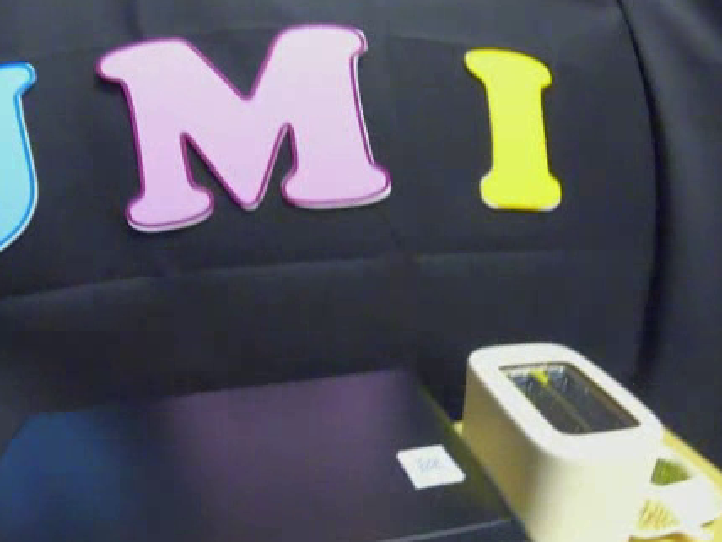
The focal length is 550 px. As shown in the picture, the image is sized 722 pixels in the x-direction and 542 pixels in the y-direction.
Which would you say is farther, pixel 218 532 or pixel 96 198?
pixel 96 198

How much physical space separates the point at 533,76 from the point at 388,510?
32.51 inches

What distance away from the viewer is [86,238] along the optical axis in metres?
0.665

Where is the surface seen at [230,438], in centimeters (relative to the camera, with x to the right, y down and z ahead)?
(-8.2, 12.1, 32.8)

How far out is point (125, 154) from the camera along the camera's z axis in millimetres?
668

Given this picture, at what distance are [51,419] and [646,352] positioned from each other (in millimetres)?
1055

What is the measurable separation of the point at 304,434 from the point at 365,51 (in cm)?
63.9

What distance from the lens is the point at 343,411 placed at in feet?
1.191

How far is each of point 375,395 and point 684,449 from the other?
1.619 feet

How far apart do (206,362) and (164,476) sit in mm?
468

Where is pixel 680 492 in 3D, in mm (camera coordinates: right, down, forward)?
(367, 229, 486)

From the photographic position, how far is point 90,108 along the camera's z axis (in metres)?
0.643

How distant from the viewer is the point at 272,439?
32.5cm

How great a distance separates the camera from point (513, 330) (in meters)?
0.890

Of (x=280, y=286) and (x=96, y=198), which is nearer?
(x=96, y=198)

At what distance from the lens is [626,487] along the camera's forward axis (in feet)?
1.249

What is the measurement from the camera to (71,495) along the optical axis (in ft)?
0.852

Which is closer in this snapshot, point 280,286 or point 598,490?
point 598,490

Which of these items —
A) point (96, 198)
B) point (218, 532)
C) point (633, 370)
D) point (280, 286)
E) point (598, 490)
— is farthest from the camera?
point (633, 370)

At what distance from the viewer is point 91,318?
67.8cm

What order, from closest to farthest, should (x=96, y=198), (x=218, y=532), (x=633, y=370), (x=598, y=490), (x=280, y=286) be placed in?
(x=218, y=532) → (x=598, y=490) → (x=96, y=198) → (x=280, y=286) → (x=633, y=370)

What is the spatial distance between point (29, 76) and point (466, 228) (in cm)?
65.4

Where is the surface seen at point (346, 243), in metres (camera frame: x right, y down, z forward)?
(-0.019, -0.044, 0.778)
